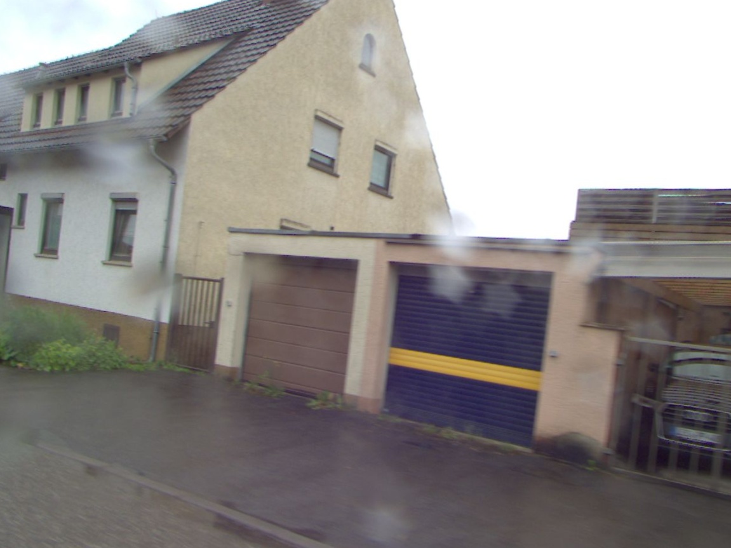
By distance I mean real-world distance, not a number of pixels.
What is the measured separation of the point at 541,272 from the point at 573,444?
2.06 metres

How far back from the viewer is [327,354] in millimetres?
9895

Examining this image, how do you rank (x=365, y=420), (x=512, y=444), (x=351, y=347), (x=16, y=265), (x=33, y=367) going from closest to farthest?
(x=512, y=444)
(x=365, y=420)
(x=351, y=347)
(x=33, y=367)
(x=16, y=265)

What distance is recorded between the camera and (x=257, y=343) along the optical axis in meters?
10.8

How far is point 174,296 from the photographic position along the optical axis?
39.0 ft

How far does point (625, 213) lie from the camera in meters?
14.2

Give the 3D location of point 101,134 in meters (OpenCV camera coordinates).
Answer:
(-5.38, -2.72, 13.39)

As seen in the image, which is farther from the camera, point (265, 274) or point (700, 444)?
point (265, 274)

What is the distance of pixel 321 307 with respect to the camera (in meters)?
10.1

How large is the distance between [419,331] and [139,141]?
661cm

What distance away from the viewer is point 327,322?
9987 millimetres

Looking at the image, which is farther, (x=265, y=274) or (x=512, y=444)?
(x=265, y=274)

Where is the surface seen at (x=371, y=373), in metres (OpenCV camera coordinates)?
(0.10, 1.40, 9.05)

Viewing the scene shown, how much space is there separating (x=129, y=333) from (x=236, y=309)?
3.07 meters

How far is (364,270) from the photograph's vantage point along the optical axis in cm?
931

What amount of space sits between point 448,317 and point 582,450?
2534 millimetres

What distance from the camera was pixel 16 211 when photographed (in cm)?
1616

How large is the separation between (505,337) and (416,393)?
5.14 feet

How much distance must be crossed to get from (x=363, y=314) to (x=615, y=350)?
3.64m

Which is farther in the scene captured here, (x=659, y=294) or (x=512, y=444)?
(x=659, y=294)

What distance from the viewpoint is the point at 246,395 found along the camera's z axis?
986cm

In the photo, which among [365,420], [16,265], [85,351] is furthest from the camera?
[16,265]

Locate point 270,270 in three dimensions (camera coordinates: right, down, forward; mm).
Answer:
(-1607, -49, 10803)
